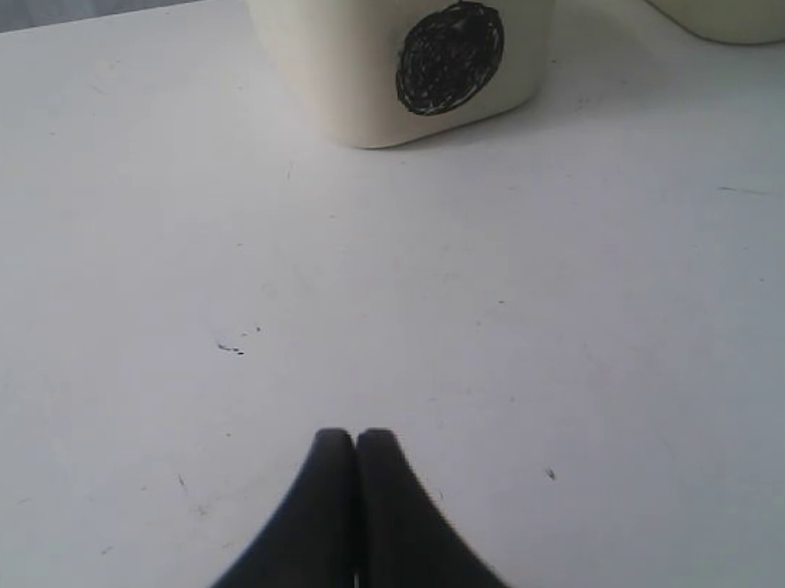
offset from gripper axis to the circle bin located at (x=320, y=65) (mm; use signs: + is right and down)	(-15, -53)
gripper advance to level with the circle bin located at (x=320, y=65) (mm)	299
